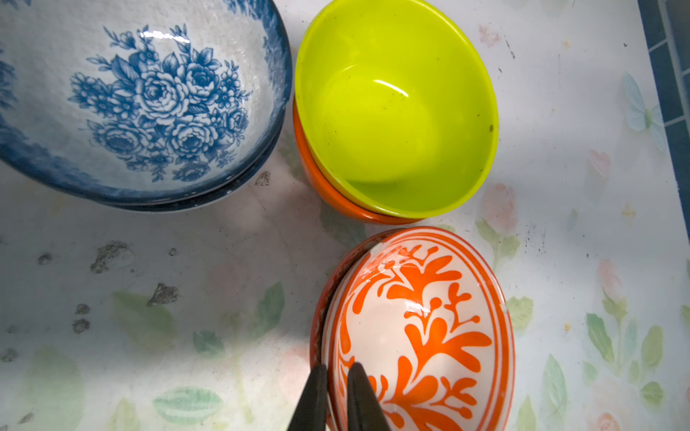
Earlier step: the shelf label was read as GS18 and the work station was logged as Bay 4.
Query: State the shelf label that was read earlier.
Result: GS18
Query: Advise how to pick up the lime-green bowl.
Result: Grip its rim gently and lift straight up
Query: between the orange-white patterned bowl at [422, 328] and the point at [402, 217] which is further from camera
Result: The orange-white patterned bowl at [422, 328]
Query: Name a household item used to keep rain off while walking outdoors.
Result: An umbrella
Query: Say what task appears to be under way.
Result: Sorting or stacking bowls
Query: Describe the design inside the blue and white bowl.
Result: It has a cluster of blue roses and leaves on a pale speckled background.
